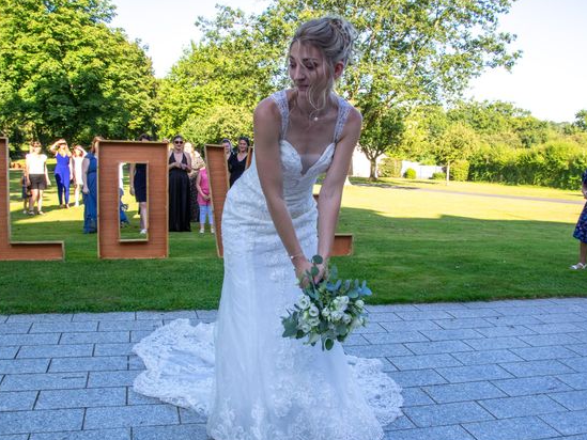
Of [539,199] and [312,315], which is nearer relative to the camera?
[312,315]

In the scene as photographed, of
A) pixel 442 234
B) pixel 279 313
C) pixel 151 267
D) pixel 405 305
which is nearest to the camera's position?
pixel 279 313

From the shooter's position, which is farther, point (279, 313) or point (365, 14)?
point (365, 14)

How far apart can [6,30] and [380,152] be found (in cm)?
3230

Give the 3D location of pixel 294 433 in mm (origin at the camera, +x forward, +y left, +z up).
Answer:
(3766, -7, -1365)

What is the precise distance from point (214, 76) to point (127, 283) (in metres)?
32.9

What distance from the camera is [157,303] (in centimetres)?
752

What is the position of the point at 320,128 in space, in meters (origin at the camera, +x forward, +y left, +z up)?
(3.74, -0.17, 0.58)

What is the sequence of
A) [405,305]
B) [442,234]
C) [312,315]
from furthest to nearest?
[442,234] > [405,305] > [312,315]

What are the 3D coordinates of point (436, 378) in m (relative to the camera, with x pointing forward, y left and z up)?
(5.50, -1.34, -1.48)

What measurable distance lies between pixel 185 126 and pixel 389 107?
73.6ft

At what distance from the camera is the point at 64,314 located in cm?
702

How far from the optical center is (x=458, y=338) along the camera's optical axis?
6806mm

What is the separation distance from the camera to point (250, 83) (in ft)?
121

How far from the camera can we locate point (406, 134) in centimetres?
5239

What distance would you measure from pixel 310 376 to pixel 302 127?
1.60 m

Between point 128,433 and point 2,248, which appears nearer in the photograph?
point 128,433

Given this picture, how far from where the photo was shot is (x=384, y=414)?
15.1 feet

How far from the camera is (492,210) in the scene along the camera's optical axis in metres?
27.2

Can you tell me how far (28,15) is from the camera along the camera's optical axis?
4154cm

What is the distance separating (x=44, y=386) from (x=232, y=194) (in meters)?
2.37

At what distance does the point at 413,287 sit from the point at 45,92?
38269 mm

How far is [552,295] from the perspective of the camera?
9.22 m
